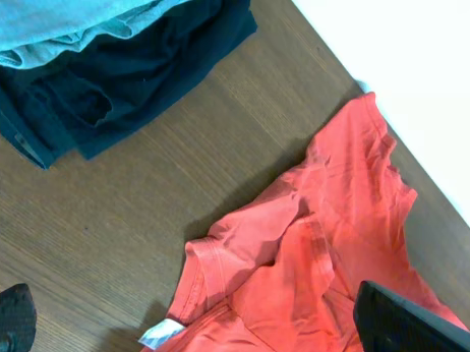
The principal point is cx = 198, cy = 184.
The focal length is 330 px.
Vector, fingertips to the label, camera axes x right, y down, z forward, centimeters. (-3.4, 11.1, 22.2)
